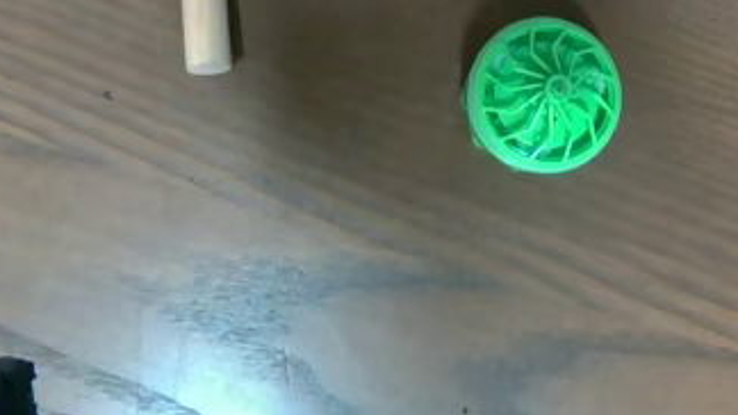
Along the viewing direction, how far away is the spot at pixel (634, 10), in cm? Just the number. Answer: 27
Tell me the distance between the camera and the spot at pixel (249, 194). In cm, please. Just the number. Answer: 26
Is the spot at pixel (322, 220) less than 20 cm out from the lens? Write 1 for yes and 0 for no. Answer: 0
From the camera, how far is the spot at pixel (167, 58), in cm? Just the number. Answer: 26
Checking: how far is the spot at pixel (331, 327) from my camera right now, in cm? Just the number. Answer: 26
